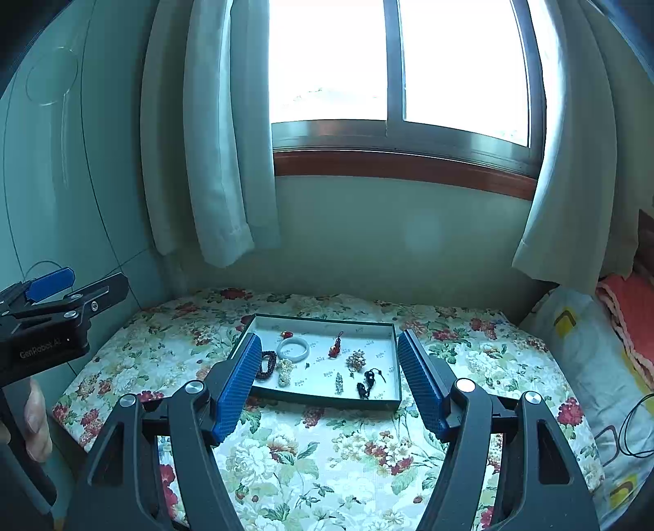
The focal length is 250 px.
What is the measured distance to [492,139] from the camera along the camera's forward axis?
0.607 m

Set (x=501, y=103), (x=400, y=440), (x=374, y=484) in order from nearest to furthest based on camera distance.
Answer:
(x=374, y=484), (x=400, y=440), (x=501, y=103)

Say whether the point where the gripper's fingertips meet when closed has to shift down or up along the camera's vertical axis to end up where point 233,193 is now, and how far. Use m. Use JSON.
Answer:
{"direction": "up", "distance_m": 0.229}

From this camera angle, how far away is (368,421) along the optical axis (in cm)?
36.9

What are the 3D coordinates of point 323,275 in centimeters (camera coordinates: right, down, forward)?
(-1.8, 0.8, 79.3)

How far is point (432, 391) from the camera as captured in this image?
79 mm

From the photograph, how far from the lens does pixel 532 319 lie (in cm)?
62.6

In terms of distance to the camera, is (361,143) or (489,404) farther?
(361,143)

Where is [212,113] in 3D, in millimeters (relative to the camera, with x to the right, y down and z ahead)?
(-262, -358, 432)

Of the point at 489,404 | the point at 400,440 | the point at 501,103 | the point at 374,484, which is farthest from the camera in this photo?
the point at 501,103

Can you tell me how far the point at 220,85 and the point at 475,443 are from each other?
668 millimetres

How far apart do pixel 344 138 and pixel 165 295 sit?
89.0 cm

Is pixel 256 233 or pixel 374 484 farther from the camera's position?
pixel 256 233

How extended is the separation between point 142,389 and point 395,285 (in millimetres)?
751

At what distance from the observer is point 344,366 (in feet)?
1.592

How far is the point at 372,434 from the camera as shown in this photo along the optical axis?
345 mm

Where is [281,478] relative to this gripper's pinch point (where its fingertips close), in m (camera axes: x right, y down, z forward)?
(-0.072, 0.265, 0.144)

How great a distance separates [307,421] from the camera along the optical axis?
0.370m

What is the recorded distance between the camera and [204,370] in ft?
1.500

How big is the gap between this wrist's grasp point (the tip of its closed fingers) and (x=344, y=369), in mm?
382

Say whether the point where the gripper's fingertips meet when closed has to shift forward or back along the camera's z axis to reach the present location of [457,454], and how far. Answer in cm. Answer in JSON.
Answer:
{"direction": "back", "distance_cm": 8.1}

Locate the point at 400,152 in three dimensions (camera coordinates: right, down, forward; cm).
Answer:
(20.7, -35.6, 65.6)

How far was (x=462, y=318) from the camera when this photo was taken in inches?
25.15

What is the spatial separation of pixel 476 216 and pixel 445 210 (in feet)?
0.338

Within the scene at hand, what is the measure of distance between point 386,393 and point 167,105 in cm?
90.3

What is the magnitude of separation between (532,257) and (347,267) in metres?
0.546
